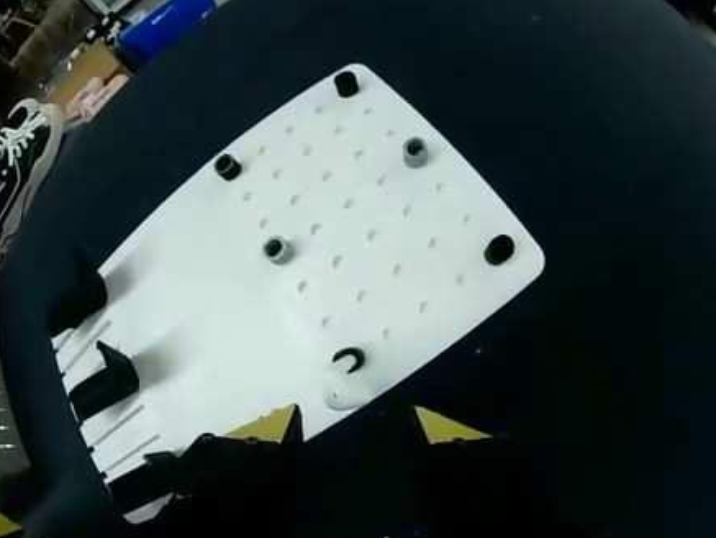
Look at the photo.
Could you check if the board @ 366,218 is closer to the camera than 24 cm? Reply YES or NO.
YES
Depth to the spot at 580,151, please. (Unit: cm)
15.6
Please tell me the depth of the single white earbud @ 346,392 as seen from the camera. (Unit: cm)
14.6
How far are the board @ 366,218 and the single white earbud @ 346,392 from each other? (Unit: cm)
8.0
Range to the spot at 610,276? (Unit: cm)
14.0
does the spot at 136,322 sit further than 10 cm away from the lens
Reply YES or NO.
YES
